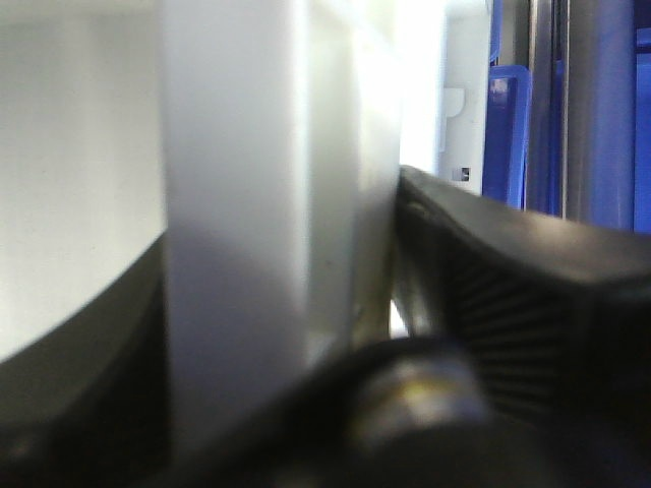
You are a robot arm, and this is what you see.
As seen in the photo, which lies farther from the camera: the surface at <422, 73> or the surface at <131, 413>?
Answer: the surface at <422, 73>
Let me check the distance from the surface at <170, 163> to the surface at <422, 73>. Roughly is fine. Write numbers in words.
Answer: one hundred forty millimetres
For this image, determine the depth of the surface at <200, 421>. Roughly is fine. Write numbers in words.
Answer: seventy-four millimetres
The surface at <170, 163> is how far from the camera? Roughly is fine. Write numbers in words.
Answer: seventy-five millimetres
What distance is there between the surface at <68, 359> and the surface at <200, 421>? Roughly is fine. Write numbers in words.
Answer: twenty-one millimetres
